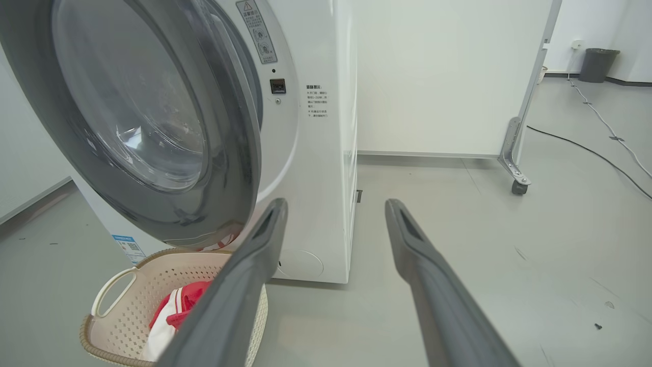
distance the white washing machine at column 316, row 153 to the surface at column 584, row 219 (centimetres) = 89.6
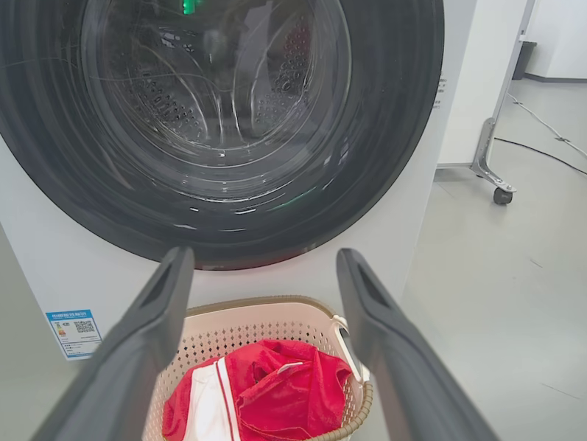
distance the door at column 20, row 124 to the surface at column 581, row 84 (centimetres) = 388.1
